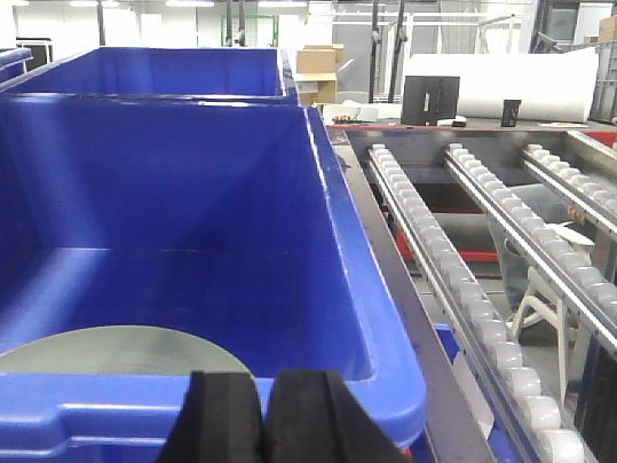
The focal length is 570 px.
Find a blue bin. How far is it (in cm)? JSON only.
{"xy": [255, 75], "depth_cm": 100.7}
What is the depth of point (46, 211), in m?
0.633
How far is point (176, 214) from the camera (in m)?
0.634
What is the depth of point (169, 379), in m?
0.198
